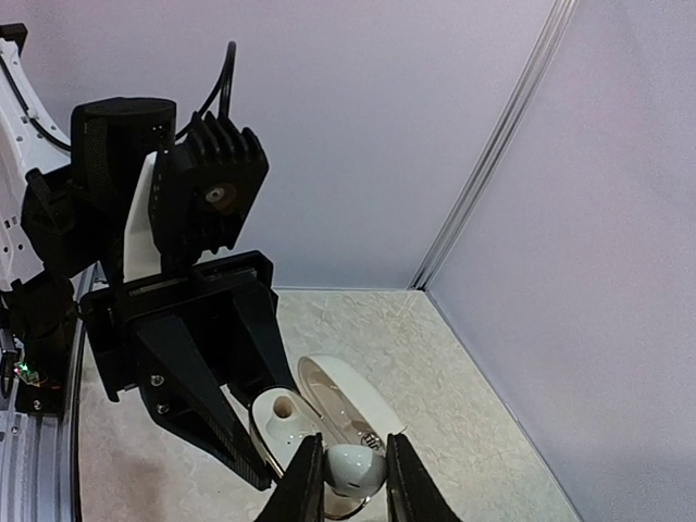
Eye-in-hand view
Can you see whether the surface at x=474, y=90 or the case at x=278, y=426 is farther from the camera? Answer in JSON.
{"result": "surface at x=474, y=90"}

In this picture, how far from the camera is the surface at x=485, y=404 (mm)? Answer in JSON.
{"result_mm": 631}

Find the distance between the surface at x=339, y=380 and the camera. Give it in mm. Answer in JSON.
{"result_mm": 113}

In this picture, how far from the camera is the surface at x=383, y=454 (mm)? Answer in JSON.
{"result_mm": 94}

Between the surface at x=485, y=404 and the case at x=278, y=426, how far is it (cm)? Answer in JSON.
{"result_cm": 63.2}

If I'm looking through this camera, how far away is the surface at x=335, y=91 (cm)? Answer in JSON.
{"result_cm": 55.0}

